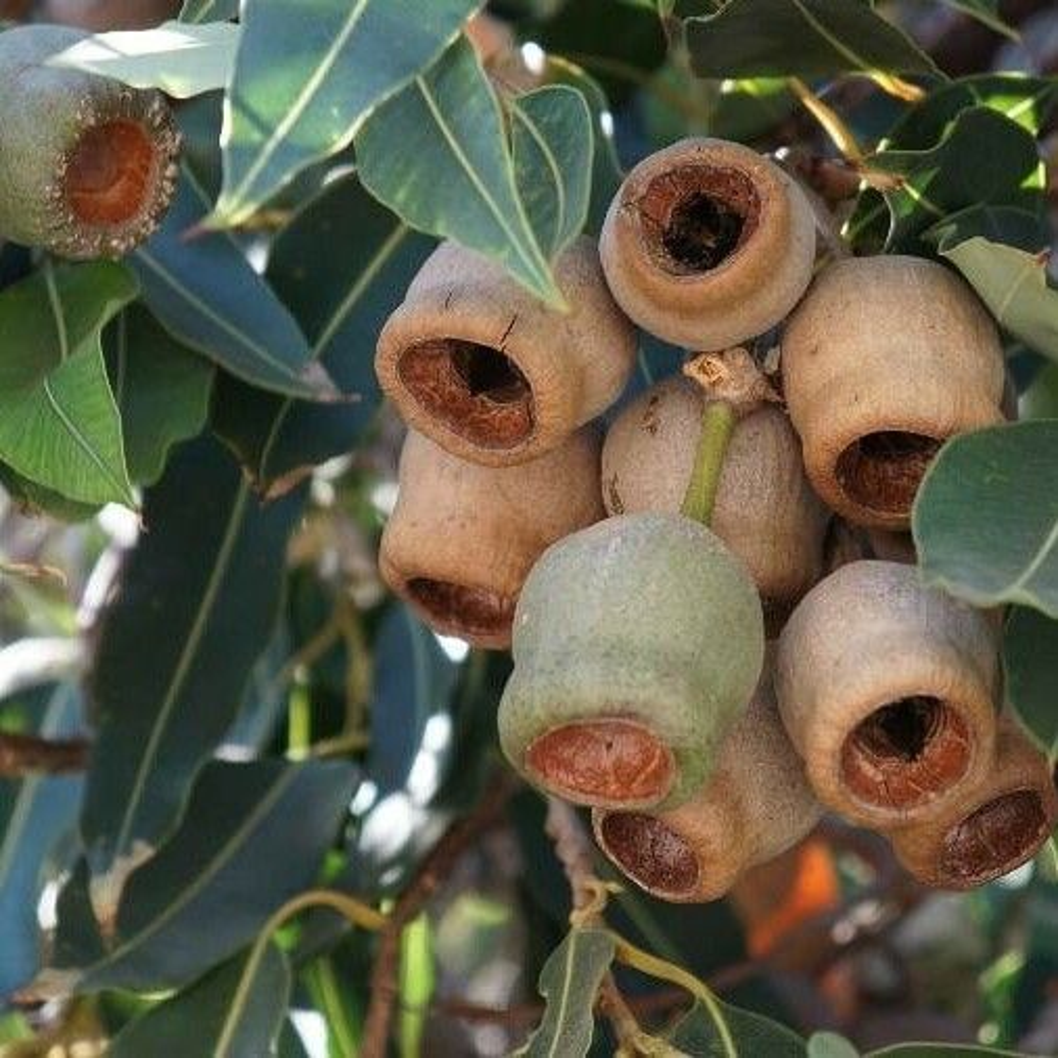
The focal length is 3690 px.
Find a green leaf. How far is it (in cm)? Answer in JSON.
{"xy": [178, 653], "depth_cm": 58.5}
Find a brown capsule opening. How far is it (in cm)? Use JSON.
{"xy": [603, 762], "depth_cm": 42.6}
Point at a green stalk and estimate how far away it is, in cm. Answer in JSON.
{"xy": [709, 461], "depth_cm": 45.6}
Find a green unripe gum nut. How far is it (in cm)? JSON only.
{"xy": [630, 661], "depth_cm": 41.9}
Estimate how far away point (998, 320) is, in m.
0.465
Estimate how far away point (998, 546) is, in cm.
43.0
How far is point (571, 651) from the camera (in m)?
0.421
